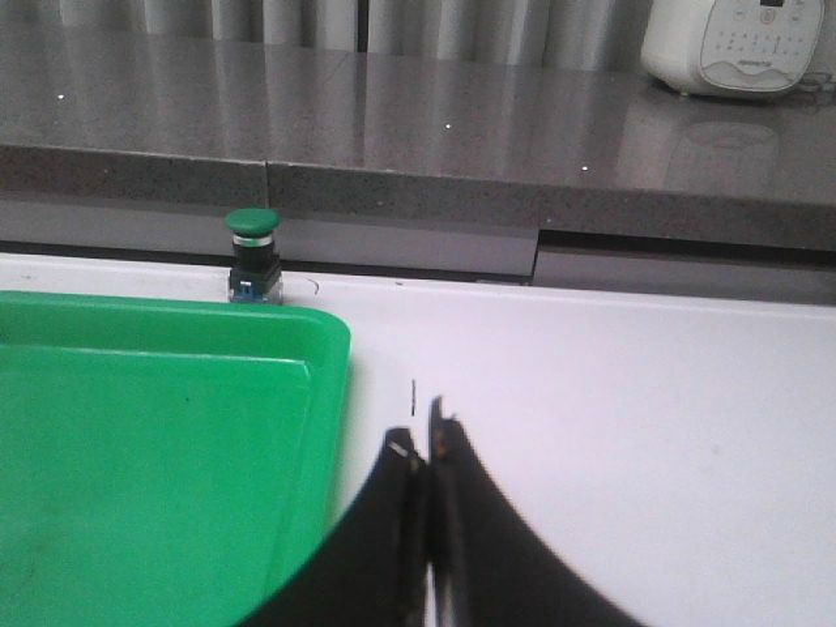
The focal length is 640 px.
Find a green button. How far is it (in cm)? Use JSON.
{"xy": [254, 221], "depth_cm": 45.3}
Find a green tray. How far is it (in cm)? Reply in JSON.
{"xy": [170, 427], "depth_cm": 36.3}
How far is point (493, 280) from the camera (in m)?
0.572
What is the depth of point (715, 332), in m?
0.518
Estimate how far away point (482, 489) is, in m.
0.089
